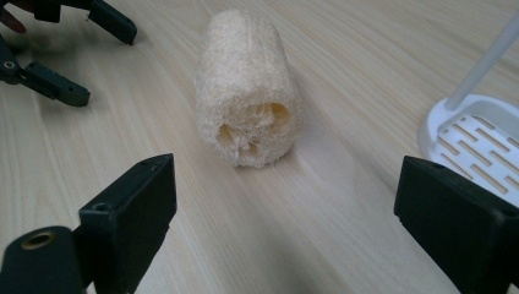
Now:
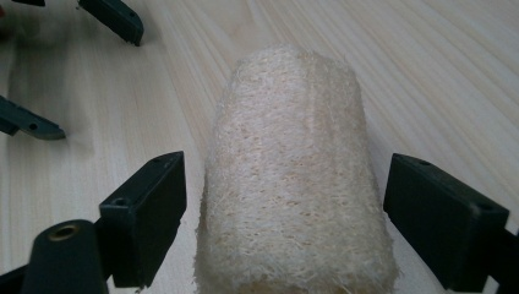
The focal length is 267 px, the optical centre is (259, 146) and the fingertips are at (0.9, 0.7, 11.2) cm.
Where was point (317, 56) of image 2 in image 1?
[251, 14]
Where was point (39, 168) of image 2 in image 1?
[71, 125]
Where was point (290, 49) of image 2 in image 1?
[235, 10]
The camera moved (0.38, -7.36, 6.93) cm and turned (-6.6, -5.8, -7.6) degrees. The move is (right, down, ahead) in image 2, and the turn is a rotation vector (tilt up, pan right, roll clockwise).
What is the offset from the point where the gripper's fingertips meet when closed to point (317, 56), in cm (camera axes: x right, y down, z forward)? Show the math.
Same point in image 1: (251, 14)
Lens distortion: small
With the camera's turn undone = (251, 14) rotated by (6.6, 5.8, 7.6) degrees = (299, -26)
Disparity in y = -26 - 56 = -82 px
Pixels from centre = -26 - 146 = -172 px
Depth = (focal length * move down - pixels from centre * move ahead) / disparity = (267 * (-7.36) - (-172) * 6.93) / (-82) = (-1965.12 - (-1191.96)) / (-82) = -773.16 / (-82) = 9.4 cm
Right of the camera = (x - centre x) * depth / focal length = (317 - 259) * 9.4 / 267 = 2.0 cm
Down from the camera = (y - centre y) * depth / focal length = (56 - 146) * 9.4 / 267 = -3.2 cm
From the fingertips = (right, down, depth) - fingertips = (2.0, -3.2, 9.4) - (0.9, 0.7, 11.2) = (1.1, -3.9, -1.8) cm
Between the fingers? no
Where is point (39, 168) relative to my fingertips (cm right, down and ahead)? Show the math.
Same point in image 1: (71, 125)
Lens distortion: small
With the camera's turn undone = (71, 125) rotated by (6.6, 5.8, 7.6) degrees = (112, 74)
Disparity in y = 74 - 168 = -94 px
Pixels from centre = 74 - 146 = -72 px
Depth = (focal length * move down - pixels from centre * move ahead) / disparity = (267 * (-7.36) - (-72) * 6.93) / (-94) = (-1965.12 - (-498.96)) / (-94) = -1466.16 / (-94) = 15.6 cm
Right of the camera = (x - centre x) * depth / focal length = (39 - 259) * 15.6 / 267 = -12.9 cm
Down from the camera = (y - centre y) * depth / focal length = (168 - 146) * 15.6 / 267 = 1.3 cm
From the fingertips = (right, down, depth) - fingertips = (-12.9, 1.3, 15.6) - (0.9, 0.7, 11.2) = (-13.8, 0.6, 4.4) cm
Between the fingers? no
